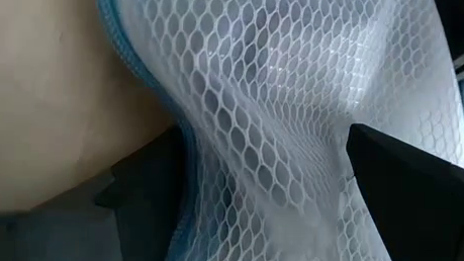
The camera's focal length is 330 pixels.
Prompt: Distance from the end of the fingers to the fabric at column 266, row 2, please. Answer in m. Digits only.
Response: 0.044

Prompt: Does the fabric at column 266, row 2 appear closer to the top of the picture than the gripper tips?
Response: yes

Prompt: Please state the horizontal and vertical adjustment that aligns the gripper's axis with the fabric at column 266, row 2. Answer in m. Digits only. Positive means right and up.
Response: (-0.003, 0.044)

